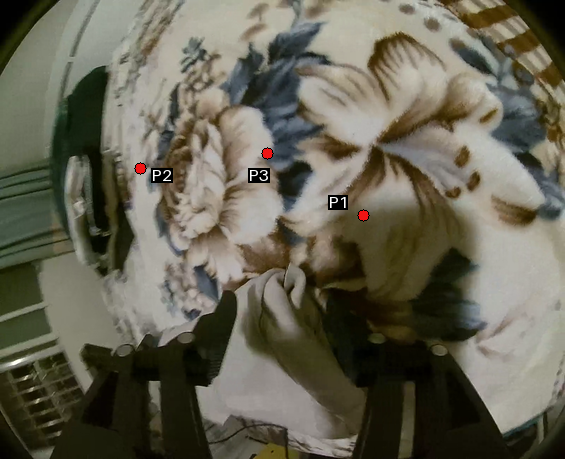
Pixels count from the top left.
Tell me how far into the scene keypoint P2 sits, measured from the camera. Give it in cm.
Maybe 30.9 centimetres.
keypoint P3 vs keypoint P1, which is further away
Keypoint P3 lies farther out.
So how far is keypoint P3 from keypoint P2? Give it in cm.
It's about 28.9 centimetres.
